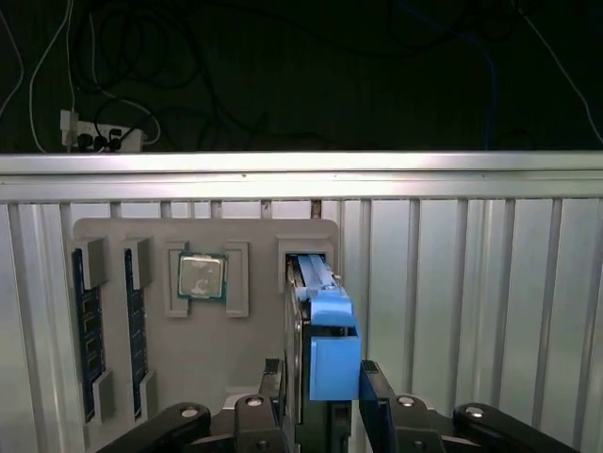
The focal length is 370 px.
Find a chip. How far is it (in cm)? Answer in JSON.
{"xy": [203, 276], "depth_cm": 28.5}
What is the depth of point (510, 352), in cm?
32.5
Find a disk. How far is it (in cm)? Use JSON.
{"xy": [325, 330], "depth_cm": 15.2}
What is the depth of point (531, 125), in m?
1.11
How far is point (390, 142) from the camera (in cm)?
110.6
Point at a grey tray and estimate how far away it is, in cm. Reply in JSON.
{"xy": [203, 359], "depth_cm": 30.9}
